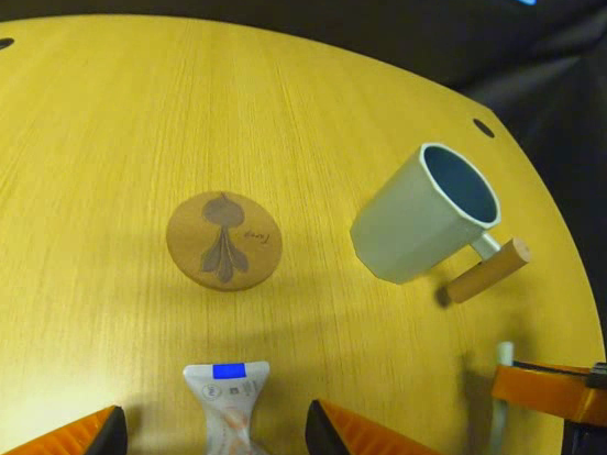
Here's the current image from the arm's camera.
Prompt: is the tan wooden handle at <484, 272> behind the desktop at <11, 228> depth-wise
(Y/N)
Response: Y

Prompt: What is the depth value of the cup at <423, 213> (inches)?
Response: 8.4 inches

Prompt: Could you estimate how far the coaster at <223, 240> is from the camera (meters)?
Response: 0.229 meters

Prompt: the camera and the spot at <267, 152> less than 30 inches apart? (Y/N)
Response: Y

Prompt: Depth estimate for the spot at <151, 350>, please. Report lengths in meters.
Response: 0.171 meters

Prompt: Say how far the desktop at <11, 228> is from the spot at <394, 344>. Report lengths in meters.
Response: 0.284 meters

